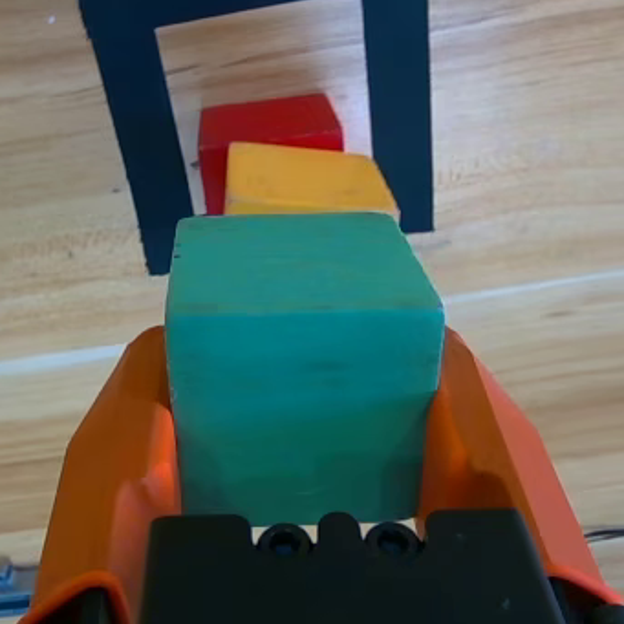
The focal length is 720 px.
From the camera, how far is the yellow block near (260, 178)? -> 17.4cm.
